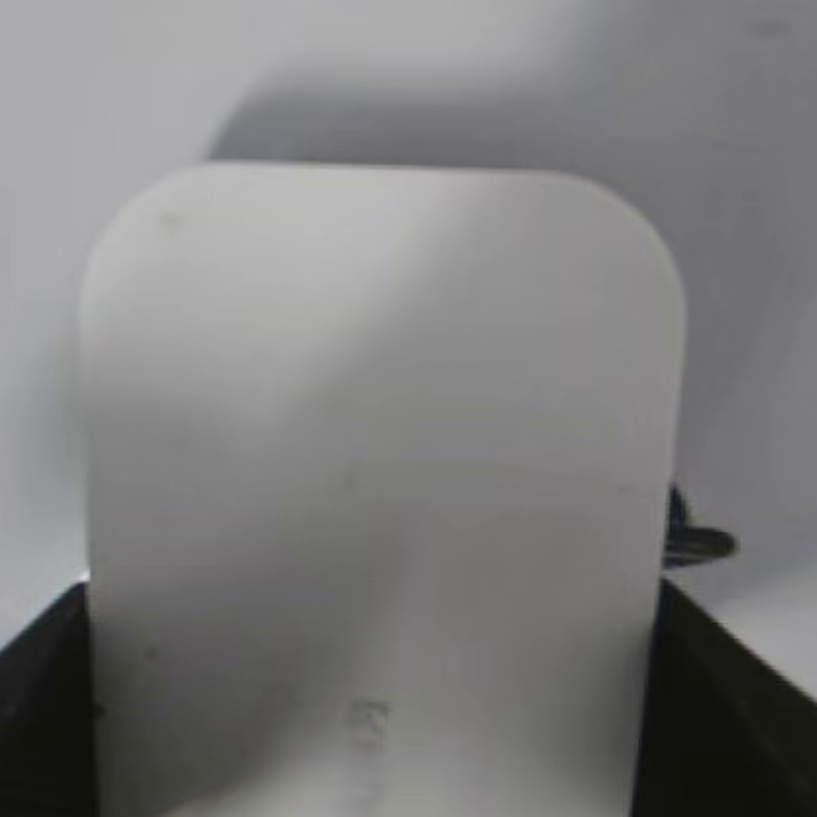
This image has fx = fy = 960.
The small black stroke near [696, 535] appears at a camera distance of 156mm.
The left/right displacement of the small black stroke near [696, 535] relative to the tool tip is 55mm right.
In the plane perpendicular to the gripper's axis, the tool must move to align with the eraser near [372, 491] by 1mm right and 29mm up.
